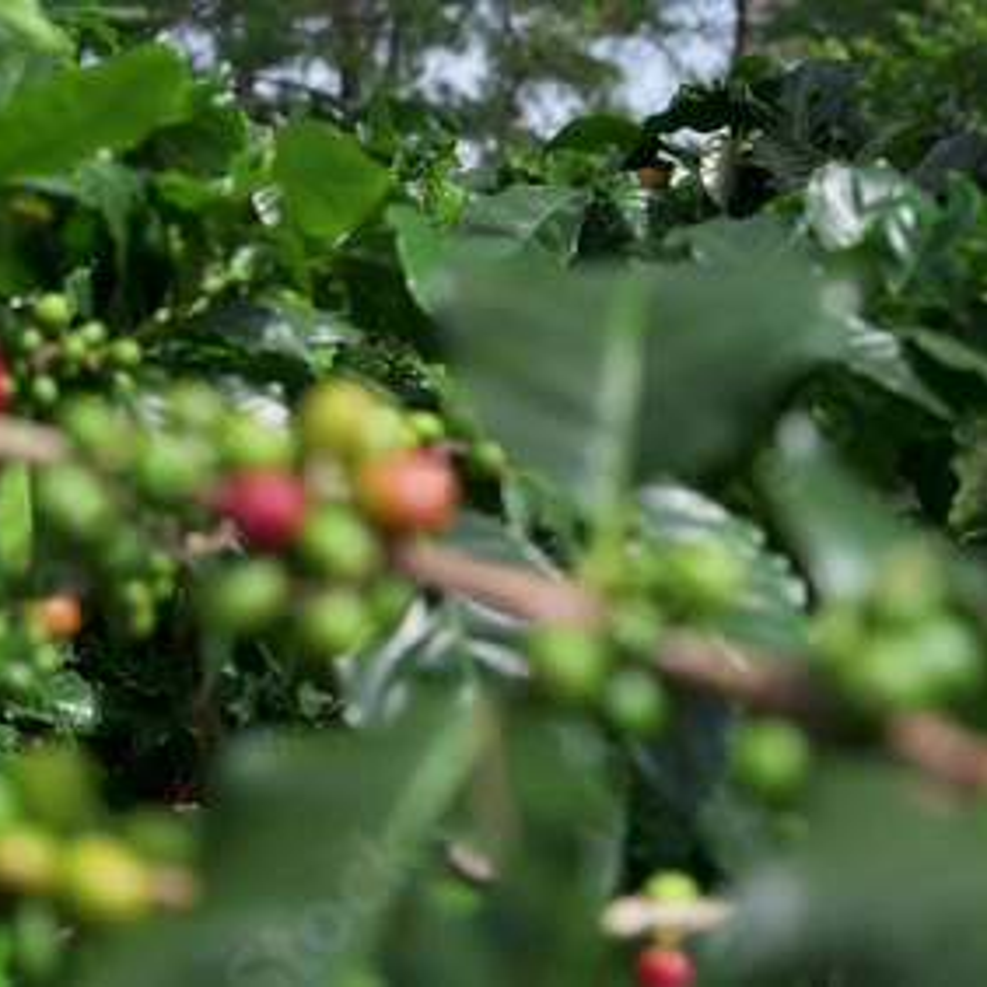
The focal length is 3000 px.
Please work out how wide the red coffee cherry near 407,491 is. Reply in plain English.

That'd be about 0.5 inches.

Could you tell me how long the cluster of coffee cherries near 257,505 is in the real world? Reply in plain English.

That's around 2.2 inches.

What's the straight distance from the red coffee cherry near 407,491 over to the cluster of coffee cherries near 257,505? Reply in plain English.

About 0.8 inches apart.

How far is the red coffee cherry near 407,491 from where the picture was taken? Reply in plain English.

It's roughly 15.6 inches from the lens.

